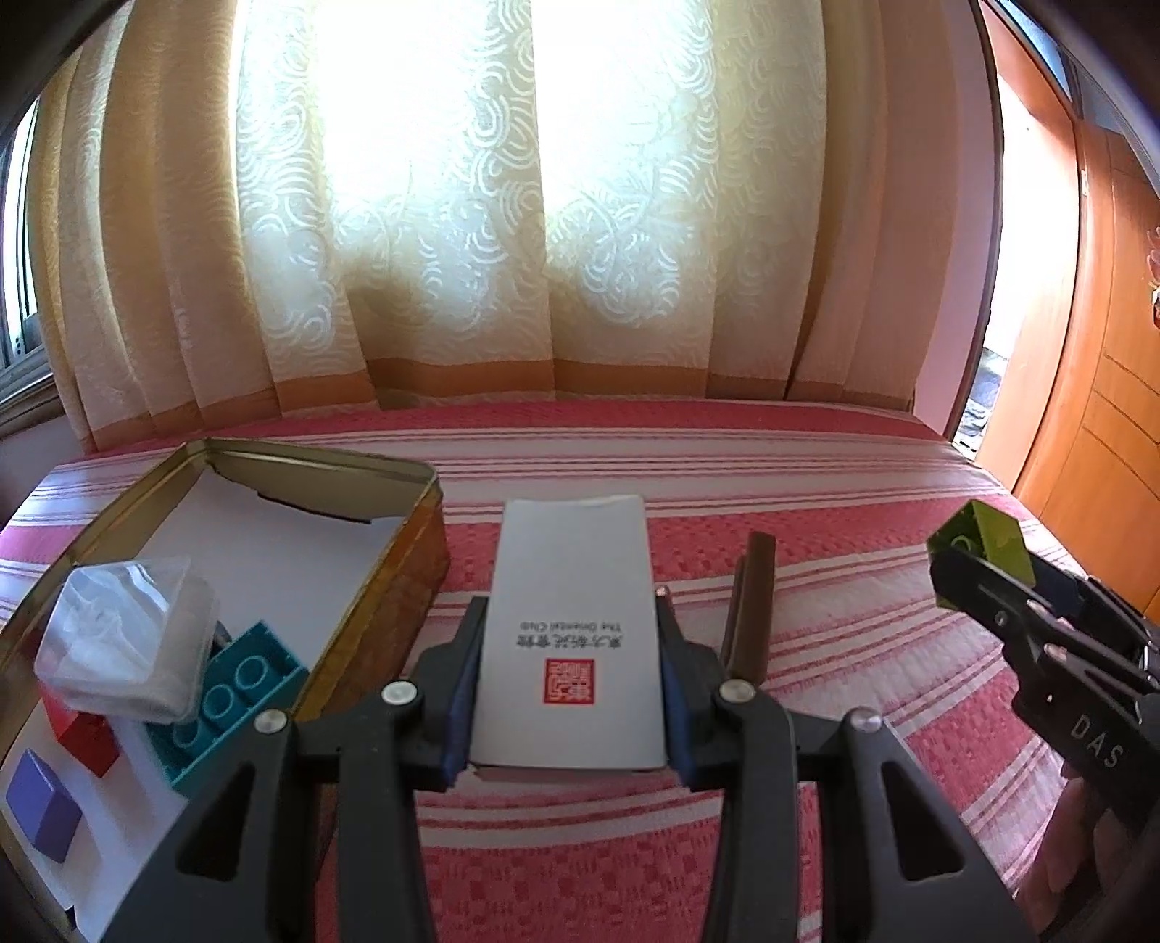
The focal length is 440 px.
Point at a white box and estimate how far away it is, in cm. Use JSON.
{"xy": [570, 639], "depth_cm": 9.6}
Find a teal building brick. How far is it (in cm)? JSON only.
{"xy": [233, 697], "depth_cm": 9.5}
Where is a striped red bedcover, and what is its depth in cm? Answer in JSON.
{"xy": [798, 465], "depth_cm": 33.1}
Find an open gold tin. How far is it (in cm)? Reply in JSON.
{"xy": [407, 537], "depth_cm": 16.5}
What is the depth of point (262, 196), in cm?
21.1
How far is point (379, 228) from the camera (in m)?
0.295
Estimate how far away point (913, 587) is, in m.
0.215
